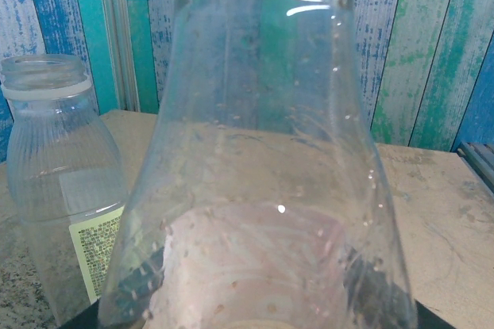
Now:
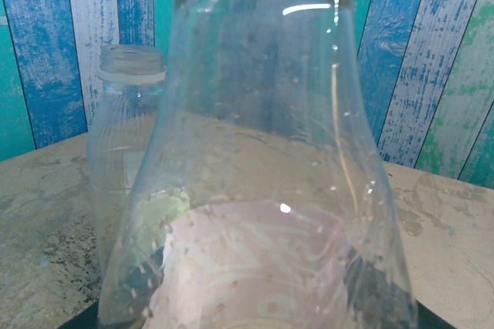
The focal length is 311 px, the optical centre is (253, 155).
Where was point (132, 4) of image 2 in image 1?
[53, 5]
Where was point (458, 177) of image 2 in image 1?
[408, 144]
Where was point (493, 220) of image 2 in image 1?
[443, 180]
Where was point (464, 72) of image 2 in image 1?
[401, 43]
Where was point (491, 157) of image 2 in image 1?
[434, 120]
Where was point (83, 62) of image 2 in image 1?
hidden
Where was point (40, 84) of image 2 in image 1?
out of view
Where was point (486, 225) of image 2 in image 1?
[438, 186]
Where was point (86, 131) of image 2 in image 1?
hidden
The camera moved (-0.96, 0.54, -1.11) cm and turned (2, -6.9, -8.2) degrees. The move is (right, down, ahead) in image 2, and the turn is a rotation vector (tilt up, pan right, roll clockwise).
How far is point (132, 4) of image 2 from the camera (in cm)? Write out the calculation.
In image 1: (53, 5)
Lens distortion: small
Corrected for the turn = (53, 5) rotated by (-2, 6.9, 8.2) degrees = (125, 5)
Shift in x = 125 - 132 = -7 px, too small to triangulate
Depth by eye ~ 58.6 cm
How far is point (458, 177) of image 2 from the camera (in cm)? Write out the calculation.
In image 1: (408, 144)
Lens distortion: small
Corrected for the turn = (408, 144) rotated by (-2, 6.9, 8.2) degrees = (457, 181)
Shift in y = 181 - 177 = 4 px, too small to triangulate
Depth by eye ~ 60.3 cm
